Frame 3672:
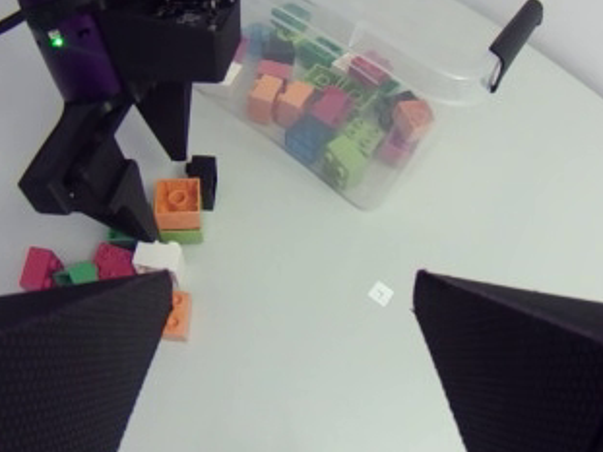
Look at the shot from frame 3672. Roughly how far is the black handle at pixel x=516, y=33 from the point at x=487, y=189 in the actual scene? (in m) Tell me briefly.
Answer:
It comes to 0.193 metres.
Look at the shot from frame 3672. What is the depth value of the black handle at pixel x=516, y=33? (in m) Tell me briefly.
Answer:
0.225 metres.
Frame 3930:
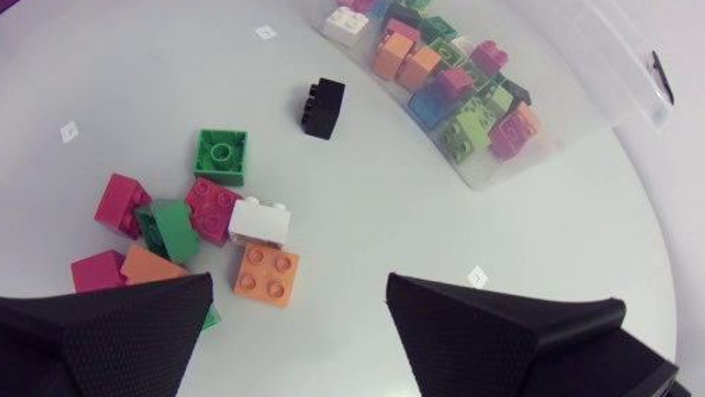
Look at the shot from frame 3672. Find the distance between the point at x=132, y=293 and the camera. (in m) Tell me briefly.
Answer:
The camera is 0.087 metres from the point at x=132, y=293.
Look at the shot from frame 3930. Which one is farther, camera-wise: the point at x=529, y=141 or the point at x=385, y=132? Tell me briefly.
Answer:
The point at x=385, y=132 is farther.
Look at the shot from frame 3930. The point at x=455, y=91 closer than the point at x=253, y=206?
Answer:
No.
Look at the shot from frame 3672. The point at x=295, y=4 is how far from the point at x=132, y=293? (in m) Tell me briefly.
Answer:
About 0.199 metres.
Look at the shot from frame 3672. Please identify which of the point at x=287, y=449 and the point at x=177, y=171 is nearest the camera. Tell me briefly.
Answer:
Closer: the point at x=287, y=449
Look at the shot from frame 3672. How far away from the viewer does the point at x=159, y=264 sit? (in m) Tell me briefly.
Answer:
Estimated at 0.289 metres.
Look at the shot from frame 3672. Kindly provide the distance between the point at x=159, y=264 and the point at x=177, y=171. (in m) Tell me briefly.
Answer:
Roughly 0.105 metres in a straight line.
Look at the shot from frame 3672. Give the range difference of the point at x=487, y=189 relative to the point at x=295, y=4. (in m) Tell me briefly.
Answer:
The point at x=487, y=189 sits 0.169 metres further back.
